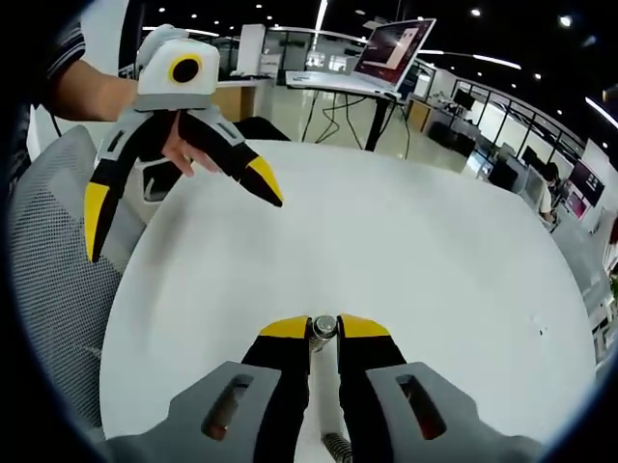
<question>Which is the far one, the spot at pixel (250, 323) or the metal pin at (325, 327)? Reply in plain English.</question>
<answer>Out of the spot at pixel (250, 323) and the metal pin at (325, 327), the one further from the camera is the spot at pixel (250, 323).</answer>
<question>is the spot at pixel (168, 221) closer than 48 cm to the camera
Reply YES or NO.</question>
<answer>YES.</answer>
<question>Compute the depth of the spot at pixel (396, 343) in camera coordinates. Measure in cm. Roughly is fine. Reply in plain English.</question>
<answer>From where the picture was taken, the spot at pixel (396, 343) is about 15 cm away.</answer>
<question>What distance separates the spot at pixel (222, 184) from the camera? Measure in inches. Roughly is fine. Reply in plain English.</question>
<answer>The z-distance from the camera to the spot at pixel (222, 184) is 11 in.</answer>
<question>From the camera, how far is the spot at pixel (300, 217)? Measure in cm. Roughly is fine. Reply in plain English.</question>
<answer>The distance between the lens and the spot at pixel (300, 217) is 25 cm.</answer>
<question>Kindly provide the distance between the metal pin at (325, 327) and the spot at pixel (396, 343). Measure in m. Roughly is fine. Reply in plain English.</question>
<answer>The metal pin at (325, 327) and the spot at pixel (396, 343) are 0.09 m apart.</answer>
